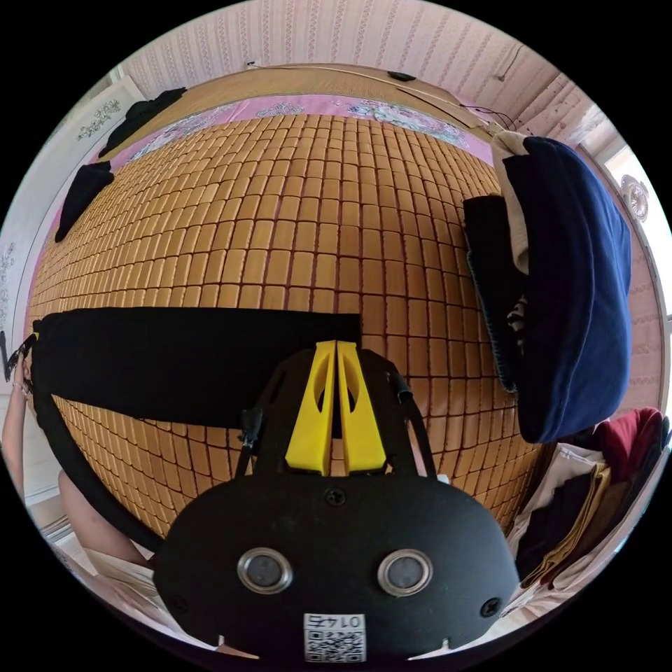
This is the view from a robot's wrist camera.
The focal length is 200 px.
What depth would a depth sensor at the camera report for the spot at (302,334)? The camera is 170 mm from the spot at (302,334).
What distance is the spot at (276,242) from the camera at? The camera is 181 mm from the spot at (276,242).
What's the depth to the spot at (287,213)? Around 186 mm.
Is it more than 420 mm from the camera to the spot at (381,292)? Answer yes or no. no
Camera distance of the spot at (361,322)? Depth: 179 mm.
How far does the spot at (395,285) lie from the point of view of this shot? Roughly 185 mm from the viewpoint.
